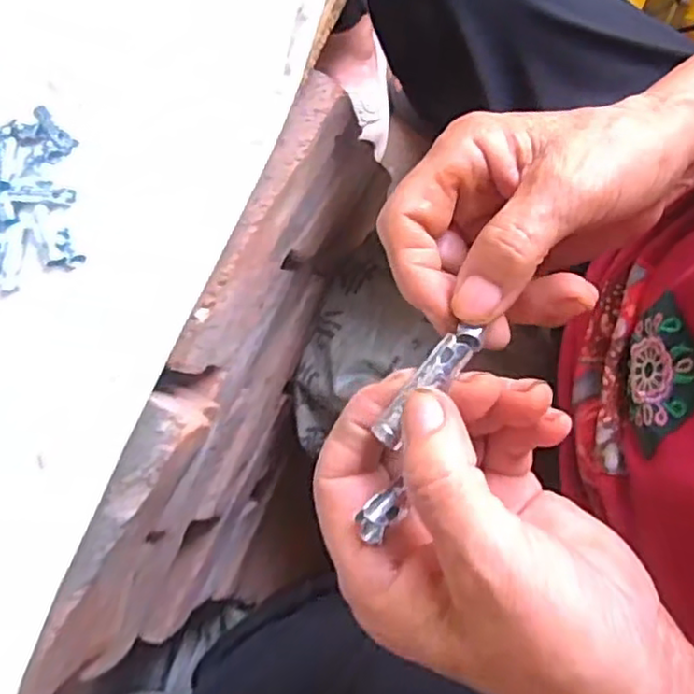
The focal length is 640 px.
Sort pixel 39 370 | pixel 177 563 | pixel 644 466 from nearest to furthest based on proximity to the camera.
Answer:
1. pixel 644 466
2. pixel 39 370
3. pixel 177 563

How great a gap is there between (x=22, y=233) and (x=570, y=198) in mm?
381

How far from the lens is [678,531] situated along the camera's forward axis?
0.275m

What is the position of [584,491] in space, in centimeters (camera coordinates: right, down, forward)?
(13.0, 7.5, 35.3)

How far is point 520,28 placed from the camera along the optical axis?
0.388 meters

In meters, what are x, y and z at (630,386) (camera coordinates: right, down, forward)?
(0.147, 0.020, 0.321)

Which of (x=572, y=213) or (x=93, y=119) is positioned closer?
(x=572, y=213)

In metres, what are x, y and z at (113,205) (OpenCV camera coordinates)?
(-0.142, -0.097, 0.450)

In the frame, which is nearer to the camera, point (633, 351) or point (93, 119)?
point (633, 351)

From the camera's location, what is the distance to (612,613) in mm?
197

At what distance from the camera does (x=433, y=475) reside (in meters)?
0.188

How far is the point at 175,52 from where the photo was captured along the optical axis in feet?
1.506

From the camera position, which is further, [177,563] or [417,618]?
[177,563]

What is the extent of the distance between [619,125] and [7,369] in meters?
0.393

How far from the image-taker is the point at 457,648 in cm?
20.1

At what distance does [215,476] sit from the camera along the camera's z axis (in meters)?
0.678

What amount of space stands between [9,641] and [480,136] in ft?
1.255

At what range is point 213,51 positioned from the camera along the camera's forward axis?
0.448 m

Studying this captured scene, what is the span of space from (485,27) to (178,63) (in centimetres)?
21.6

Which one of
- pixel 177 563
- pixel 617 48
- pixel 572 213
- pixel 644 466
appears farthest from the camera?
pixel 177 563

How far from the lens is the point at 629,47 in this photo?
376 millimetres

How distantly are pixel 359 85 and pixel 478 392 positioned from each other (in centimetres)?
74.3

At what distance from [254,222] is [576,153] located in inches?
12.33
